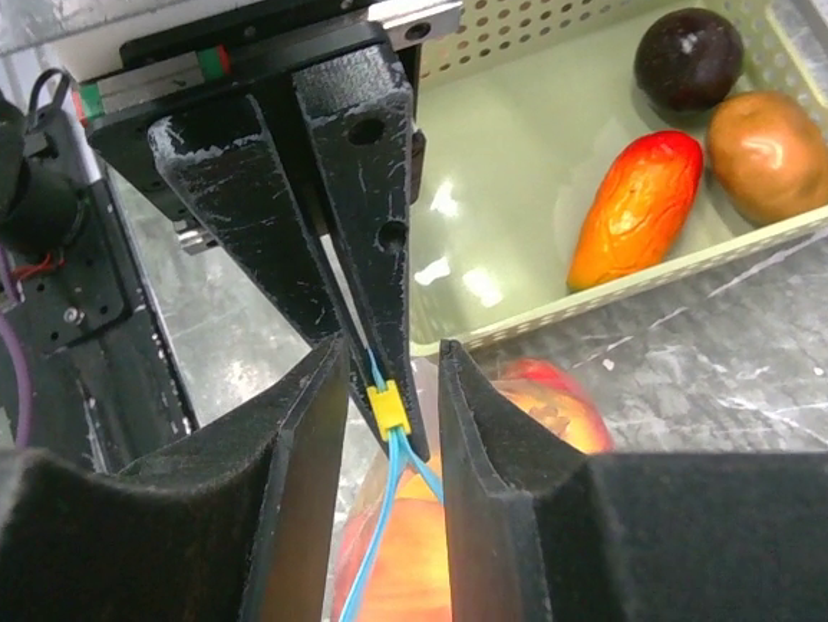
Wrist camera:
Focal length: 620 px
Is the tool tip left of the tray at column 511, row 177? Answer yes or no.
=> Yes.
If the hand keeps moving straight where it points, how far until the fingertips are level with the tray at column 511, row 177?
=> Around 0.247 m.
